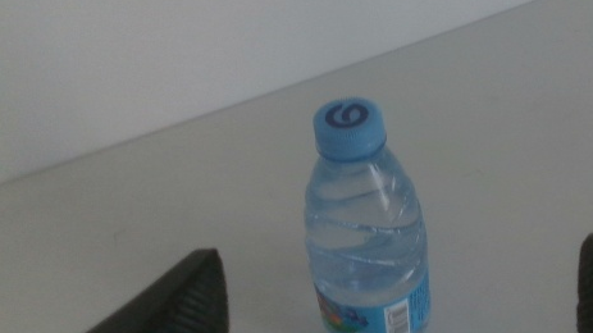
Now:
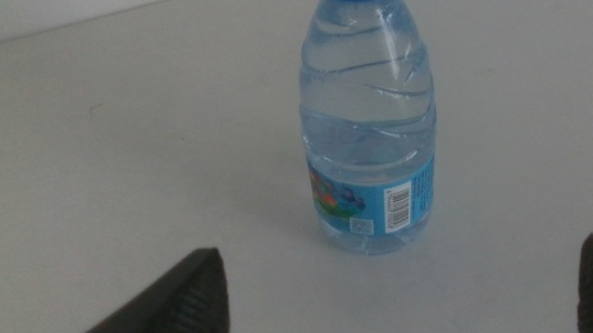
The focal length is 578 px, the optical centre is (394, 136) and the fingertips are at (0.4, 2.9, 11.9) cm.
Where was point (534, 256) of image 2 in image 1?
out of view
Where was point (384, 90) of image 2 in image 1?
[378, 228]
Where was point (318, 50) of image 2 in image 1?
[319, 199]
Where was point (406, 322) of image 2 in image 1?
out of view
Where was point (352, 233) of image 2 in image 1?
out of view
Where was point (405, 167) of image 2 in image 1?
[401, 287]
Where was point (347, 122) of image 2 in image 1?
[348, 256]
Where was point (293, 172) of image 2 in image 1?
[302, 283]
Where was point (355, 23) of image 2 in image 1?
[349, 176]
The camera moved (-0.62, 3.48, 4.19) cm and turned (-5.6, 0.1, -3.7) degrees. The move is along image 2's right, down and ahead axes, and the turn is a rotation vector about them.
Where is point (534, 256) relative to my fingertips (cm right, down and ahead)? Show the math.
In image 1: out of view, so can't triangulate
Depth ≈ 30.5 cm
Right of the camera = (x − centre x) × depth / focal length = (534 − 394) × 30.5 / 578 = 7.4 cm
Down from the camera = (y − centre y) × depth / focal length = (256 − 136) × 30.5 / 578 = 6.3 cm
From the fingertips = (right, down, depth) − fingertips = (7.4, 6.3, 30.5) − (0.4, 2.9, 11.9) = (7.0, 3.4, 18.6) cm
If I closed now, would that point be between the fingertips? no
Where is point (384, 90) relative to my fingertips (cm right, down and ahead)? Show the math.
In image 1: (378, 228)
Lens distortion: small
Corrected for the turn = (378, 228) rotated by (5.6, -0.1, 3.7) degrees = (373, 170)
Parallax in y = 170 − 90 = 80 px
Pixels from centre = 170 − 136 = 34 px
Depth = (focal length × move down − pixels from centre × move ahead) / parallax = (578 × 3.48 − 34 × 4.19) / 80 = (2011.44 − 142.46) / 80 = 1868.98 / 80 = 23.4 cm
Right of the camera = (x − centre x) × depth / focal length = (384 − 394) × 23.4 / 578 = -0.4 cm
Down from the camera = (y − centre y) × depth / focal length = (90 − 136) × 23.4 / 578 = -1.9 cm
From the fingertips = (right, down, depth) − fingertips = (-0.4, -1.9, 23.4) − (0.4, 2.9, 11.9) = (-0.8, -4.8, 11.5) cm
If I closed now, would that point be between the fingertips? no
